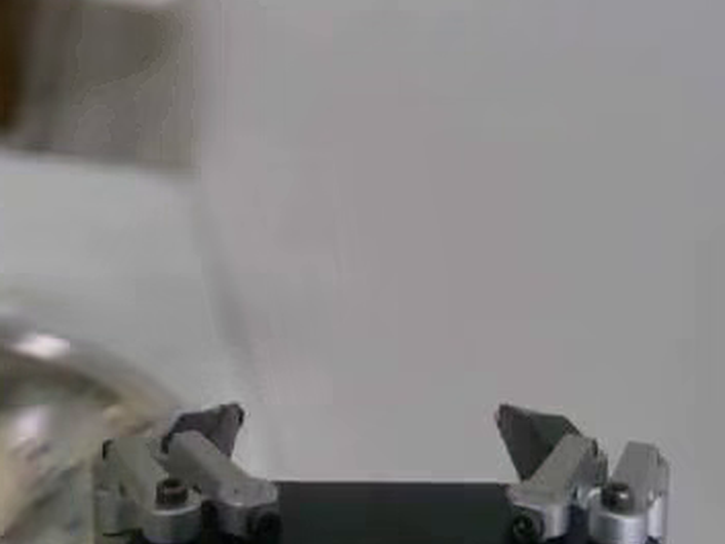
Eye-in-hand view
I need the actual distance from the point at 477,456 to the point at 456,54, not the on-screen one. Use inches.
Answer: ~11.0 inches
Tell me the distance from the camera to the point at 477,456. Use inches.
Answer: ~17.7 inches
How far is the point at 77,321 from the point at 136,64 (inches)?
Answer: ~22.5 inches
